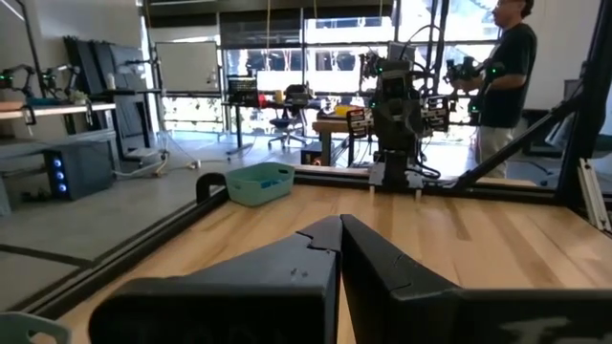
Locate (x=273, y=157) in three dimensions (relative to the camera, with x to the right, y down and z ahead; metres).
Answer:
(-0.457, -0.233, 4.035)

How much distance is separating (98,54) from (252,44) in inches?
78.06

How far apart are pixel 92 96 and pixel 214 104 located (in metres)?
1.60

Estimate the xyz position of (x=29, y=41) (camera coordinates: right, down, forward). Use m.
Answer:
(-3.006, -1.435, 3.300)

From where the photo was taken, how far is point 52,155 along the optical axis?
9.231 ft

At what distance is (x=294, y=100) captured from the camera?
3.89 meters

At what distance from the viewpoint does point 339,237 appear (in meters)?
0.09

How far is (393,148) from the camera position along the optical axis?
71.8 cm

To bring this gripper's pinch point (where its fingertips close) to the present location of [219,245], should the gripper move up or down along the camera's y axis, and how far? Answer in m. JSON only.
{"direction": "down", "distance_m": 0.094}

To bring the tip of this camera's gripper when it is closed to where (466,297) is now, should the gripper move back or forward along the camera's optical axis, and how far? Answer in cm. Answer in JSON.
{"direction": "back", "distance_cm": 7.5}

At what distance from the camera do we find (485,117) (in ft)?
6.15

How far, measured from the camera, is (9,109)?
2.58 m

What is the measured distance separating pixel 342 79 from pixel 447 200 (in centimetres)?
385.6

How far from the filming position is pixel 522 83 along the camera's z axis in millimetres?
1759

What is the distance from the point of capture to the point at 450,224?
579 mm

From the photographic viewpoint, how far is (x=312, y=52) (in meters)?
4.31

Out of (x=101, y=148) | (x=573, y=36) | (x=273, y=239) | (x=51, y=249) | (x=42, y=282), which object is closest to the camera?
(x=273, y=239)

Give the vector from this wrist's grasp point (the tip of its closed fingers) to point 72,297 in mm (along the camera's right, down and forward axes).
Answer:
(-289, 125, 252)

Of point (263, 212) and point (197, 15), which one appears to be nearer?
point (263, 212)

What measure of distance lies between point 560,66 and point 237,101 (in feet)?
13.25

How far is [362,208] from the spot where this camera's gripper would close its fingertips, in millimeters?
550

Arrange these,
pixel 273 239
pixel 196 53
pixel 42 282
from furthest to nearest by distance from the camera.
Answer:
pixel 196 53
pixel 42 282
pixel 273 239

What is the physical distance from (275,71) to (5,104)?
2927 millimetres

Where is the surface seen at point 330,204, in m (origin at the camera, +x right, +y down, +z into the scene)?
(0.046, 0.063, 0.676)

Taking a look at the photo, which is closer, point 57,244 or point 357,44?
point 57,244

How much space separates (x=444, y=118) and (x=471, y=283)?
0.972 ft

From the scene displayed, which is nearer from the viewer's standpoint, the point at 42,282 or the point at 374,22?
the point at 42,282
